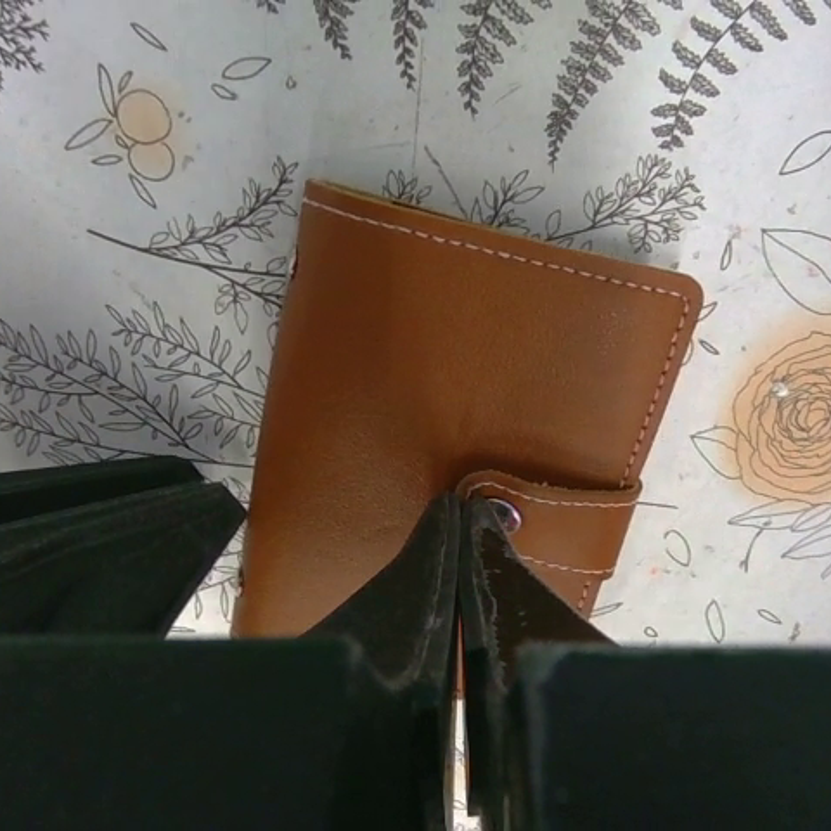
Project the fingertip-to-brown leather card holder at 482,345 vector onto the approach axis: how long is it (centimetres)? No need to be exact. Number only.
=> 2
